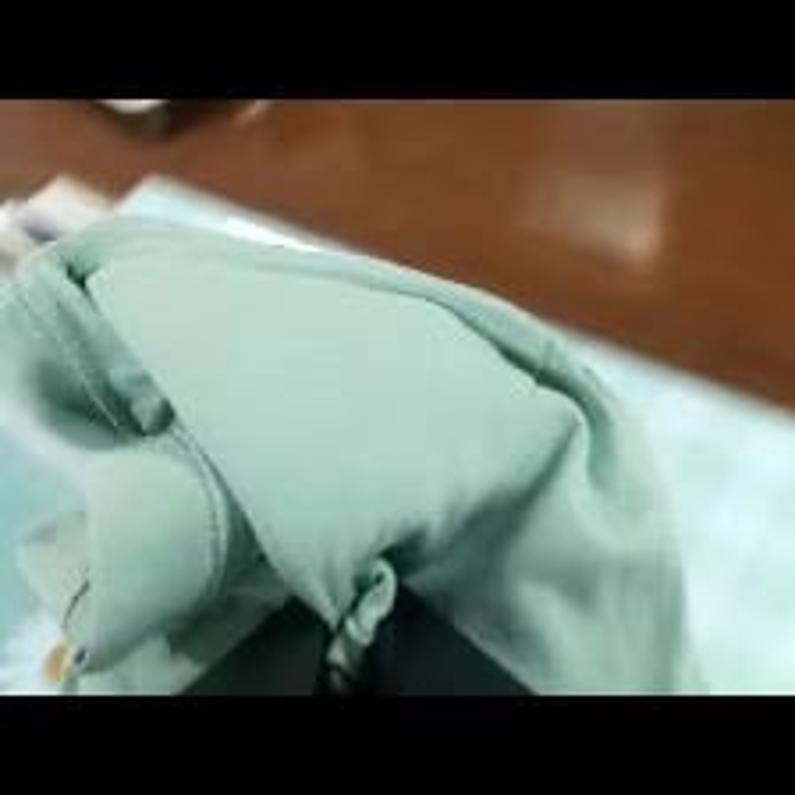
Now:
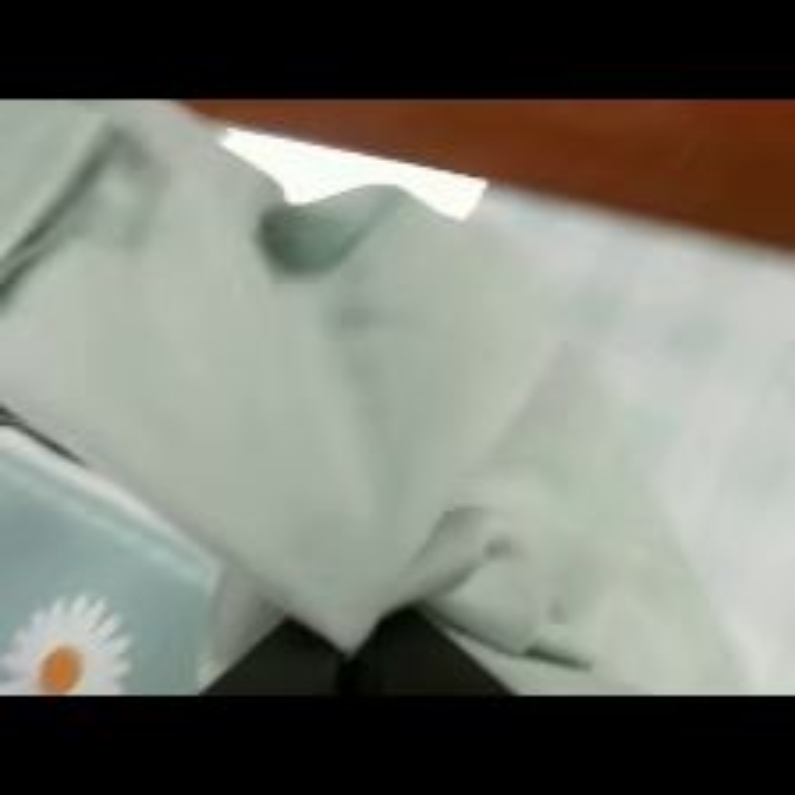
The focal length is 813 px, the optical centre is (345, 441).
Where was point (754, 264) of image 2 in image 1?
[754, 418]
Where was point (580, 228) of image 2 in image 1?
[601, 357]
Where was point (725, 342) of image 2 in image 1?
[721, 483]
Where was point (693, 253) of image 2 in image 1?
[701, 398]
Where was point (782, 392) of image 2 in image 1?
[767, 537]
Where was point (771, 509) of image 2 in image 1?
[747, 643]
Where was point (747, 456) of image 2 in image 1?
[729, 589]
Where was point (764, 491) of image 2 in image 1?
[742, 625]
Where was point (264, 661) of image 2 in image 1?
on the gripper
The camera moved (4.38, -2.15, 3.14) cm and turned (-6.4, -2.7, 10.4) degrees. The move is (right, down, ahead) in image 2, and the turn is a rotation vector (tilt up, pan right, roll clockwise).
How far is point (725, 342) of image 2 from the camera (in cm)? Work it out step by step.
In image 1: (721, 483)
Lens distortion: small
With the camera's turn undone = (721, 483) rotated by (6.4, 2.7, -10.4) degrees = (764, 318)
Parallax in x = 764 − 725 = 39 px
Pixels from centre = 764 − 345 = 419 px
Depth = (focal length × move right − pixels from centre × move ahead) ÷ parallax = (813 × 4.38 − 419 × 3.14) ÷ 39 = (3560.94 − 1315.66) ÷ 39 = 2245.28 ÷ 39 = 57.6 cm
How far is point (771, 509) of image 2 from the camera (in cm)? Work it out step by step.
In image 1: (747, 643)
Lens distortion: small
With the camera's turn undone = (747, 643) rotated by (6.4, 2.7, -10.4) degrees = (811, 474)
Parallax in x = 811 − 771 = 40 px
Pixels from centre = 811 − 345 = 466 px
Depth = (focal length × move right − pixels from centre × move ahead) ÷ parallax = (813 × 4.38 − 466 × 3.14) ÷ 40 = (3560.94 − 1463.24) ÷ 40 = 2097.7 ÷ 40 = 52.4 cm
